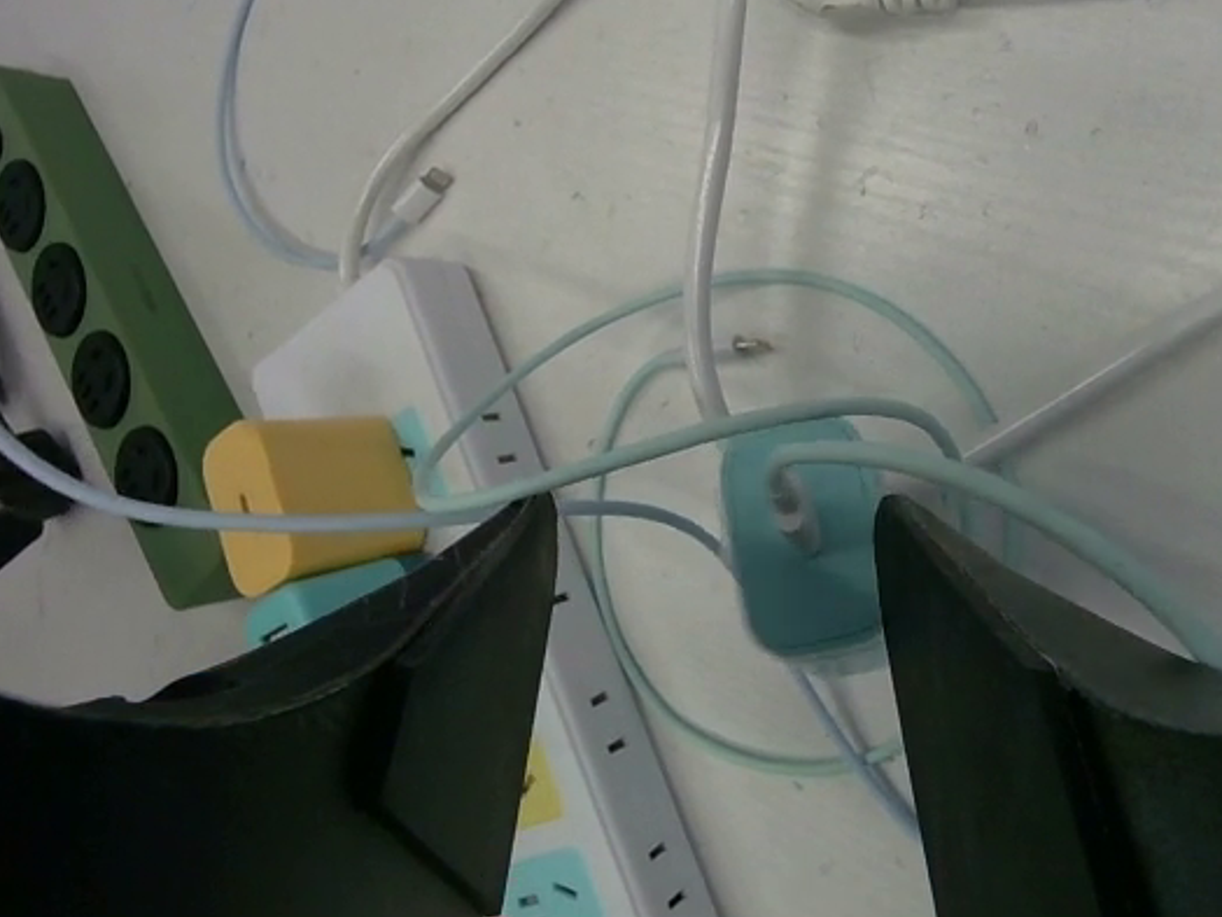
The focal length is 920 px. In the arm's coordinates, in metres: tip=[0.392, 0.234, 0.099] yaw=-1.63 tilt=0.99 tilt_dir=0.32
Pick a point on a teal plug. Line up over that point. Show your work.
Teal plug: pixel (810, 596)
Where the gripper would land: (768, 507)
Error right in the image ≈ 0.007 m
Error up in the image ≈ -0.016 m
Image right, in the arm's axes = (cos(yaw), sin(yaw)) = (cos(-1.63), sin(-1.63)) = (-0.059, -0.998)
Image up, in the arm's axes = (-sin(yaw), cos(yaw)) = (0.998, -0.059)
Move = error right * image right + error up * image up = 0.007 * (-0.059, -0.998) + (-0.016) * (0.998, -0.059) = (-0.016, -0.006) m
New position = tip + move = (0.392, 0.234) + (-0.016, -0.006) = (0.376, 0.228) m
Length of the move = sqrt((-0.016)^2 + (-0.006)^2) = 0.017 m
Already lined up (within 0.02 m)? 0.017 < 0.02, so yes
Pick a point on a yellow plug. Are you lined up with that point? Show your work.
Yellow plug: pixel (281, 467)
Where the gripper would land: (768, 507)
Error right in the image ≈ -0.130 m
Error up in the image ≈ 0.003 m
Image right, in the arm's axes = (cos(yaw), sin(yaw)) = (cos(-1.63), sin(-1.63)) = (-0.059, -0.998)
Image up, in the arm's axes = (-sin(yaw), cos(yaw)) = (0.998, -0.059)
Move = error right * image right + error up * image up = -0.130 * (-0.059, -0.998) + 0.003 * (0.998, -0.059) = (0.011, 0.130) m
New position = tip + move = (0.392, 0.234) + (0.011, 0.130) = (0.403, 0.364) m
Length of the move = sqrt(0.011^2 + 0.130^2) = 0.130 m
Lined up (within 0.02 m)? 0.130 >= 0.02, so no
